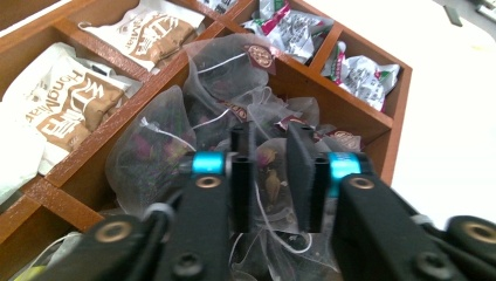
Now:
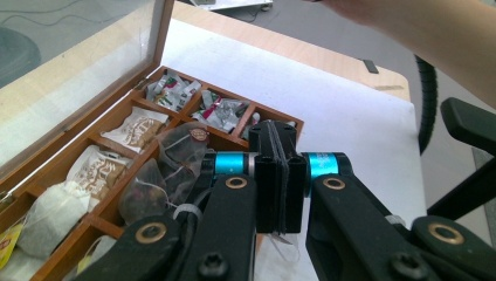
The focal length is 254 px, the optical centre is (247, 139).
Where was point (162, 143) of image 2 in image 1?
[193, 61]
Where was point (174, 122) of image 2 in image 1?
[215, 29]
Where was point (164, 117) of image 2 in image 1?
[196, 18]
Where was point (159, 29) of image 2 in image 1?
out of view
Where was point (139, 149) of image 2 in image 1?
[152, 65]
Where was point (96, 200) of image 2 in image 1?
[61, 151]
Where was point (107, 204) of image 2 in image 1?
[81, 163]
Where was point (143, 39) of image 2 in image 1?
out of view
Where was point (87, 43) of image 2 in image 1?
out of view
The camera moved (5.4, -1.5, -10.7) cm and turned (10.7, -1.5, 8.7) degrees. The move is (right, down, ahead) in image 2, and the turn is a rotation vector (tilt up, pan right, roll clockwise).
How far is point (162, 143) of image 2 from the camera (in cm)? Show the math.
Same point in image 1: (193, 61)
Lens distortion: small
Corrected for the turn = (193, 61) rotated by (-10.7, 1.5, -8.7) degrees = (194, 119)
Parallax in x = 194 − 162 = 32 px
Pixels from centre = 194 − 247 = -53 px
Depth = (focal length × move right − pixels from centre × move ahead) ÷ parallax = (254 × 5.4 − (-53) × (-10.7)) ÷ 32 = (1371.6 − 567.1) ÷ 32 = 804.5 ÷ 32 = 25.1 cm
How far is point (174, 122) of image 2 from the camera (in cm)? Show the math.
Same point in image 1: (215, 29)
Lens distortion: small
Corrected for the turn = (215, 29) rotated by (-10.7, 1.5, -8.7) degrees = (212, 87)
Parallax in x = 212 − 174 = 38 px
Pixels from centre = 212 − 247 = -35 px
Depth = (focal length × move right − pixels from centre × move ahead) ÷ parallax = (254 × 5.4 − (-35) × (-10.7)) ÷ 38 = (1371.6 − 374.5) ÷ 38 = 997.1 ÷ 38 = 26.2 cm
